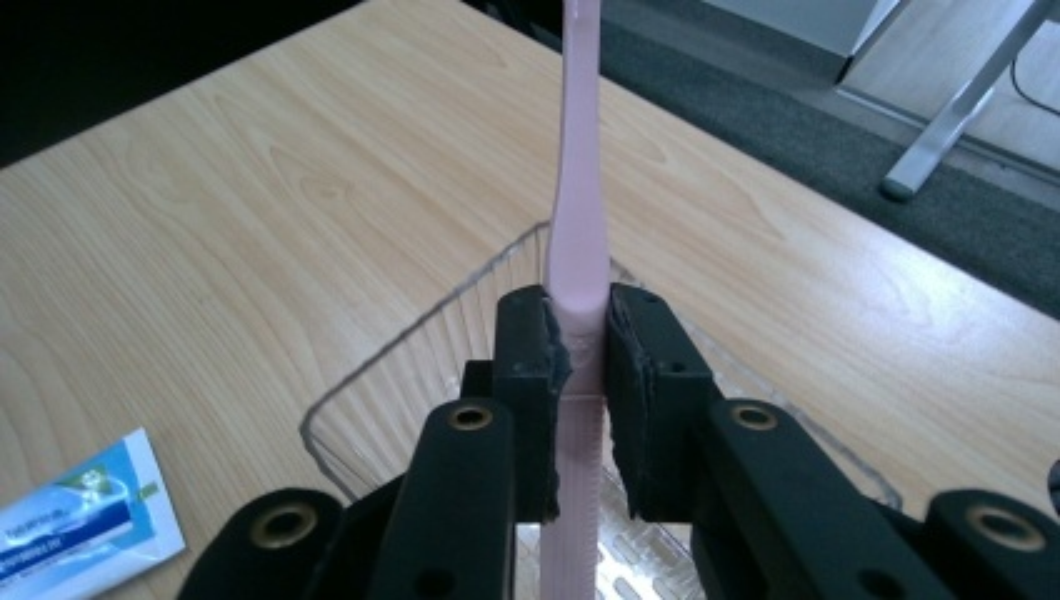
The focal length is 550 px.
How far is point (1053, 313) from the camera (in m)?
0.993
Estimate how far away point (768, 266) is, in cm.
29.3
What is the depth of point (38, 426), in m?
0.244
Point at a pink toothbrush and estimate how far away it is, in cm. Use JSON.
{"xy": [578, 258], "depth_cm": 9.8}
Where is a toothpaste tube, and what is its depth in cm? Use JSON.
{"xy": [91, 531], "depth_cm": 20.6}
